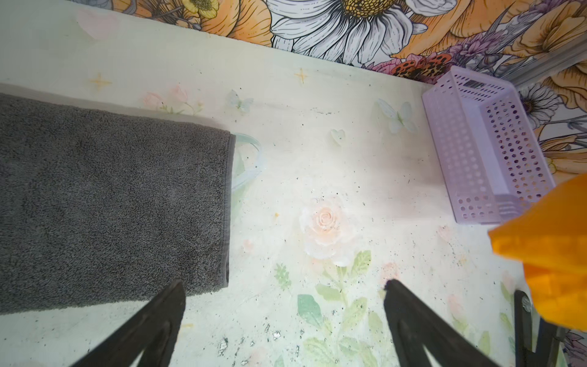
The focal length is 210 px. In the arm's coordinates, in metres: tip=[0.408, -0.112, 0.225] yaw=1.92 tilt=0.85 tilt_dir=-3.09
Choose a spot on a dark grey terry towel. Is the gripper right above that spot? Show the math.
Dark grey terry towel: pixel (115, 193)
Going straight down, the gripper lands at: (235, 268)
Error right in the picture ≈ -0.146 m
Error up in the picture ≈ 0.080 m
Picture right, in the arm's axes = (cos(yaw), sin(yaw)) = (cos(1.92), sin(1.92)) = (-0.342, 0.940)
Picture up, in the arm's axes = (-sin(yaw), cos(yaw)) = (-0.940, -0.342)
Move = error right · picture right + error up · picture up = -0.146 · (-0.342, 0.940) + 0.080 · (-0.940, -0.342) = (-0.025, -0.165) m
New position = tip + move = (0.408, -0.112) + (-0.025, -0.165) = (0.383, -0.277) m
Distance to move = √((-0.025)² + (-0.165)²) = 0.167 m
Lined up (within 0.02 m)? 0.167 ≥ 0.02, so no
